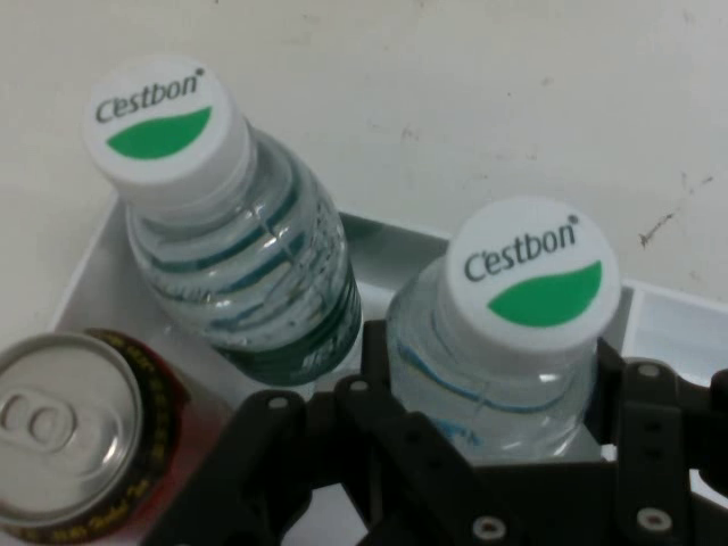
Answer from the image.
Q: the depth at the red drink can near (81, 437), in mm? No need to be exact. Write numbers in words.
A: One hundred eighty-nine millimetres
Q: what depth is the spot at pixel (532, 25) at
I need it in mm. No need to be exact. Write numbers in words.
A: Three hundred fifty-seven millimetres
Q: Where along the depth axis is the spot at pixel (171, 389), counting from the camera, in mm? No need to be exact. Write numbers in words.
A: Two hundred three millimetres
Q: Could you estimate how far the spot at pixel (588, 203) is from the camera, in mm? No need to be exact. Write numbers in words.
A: Three hundred twenty-two millimetres
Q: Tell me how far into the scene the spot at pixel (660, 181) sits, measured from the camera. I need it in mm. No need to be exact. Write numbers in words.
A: Three hundred twenty-five millimetres
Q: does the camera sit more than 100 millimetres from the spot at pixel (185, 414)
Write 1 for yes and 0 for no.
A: 1
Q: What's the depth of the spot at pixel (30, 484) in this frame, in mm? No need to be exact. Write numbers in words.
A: One hundred eighty-seven millimetres
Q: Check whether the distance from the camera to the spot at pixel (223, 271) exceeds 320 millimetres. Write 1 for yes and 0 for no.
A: 0
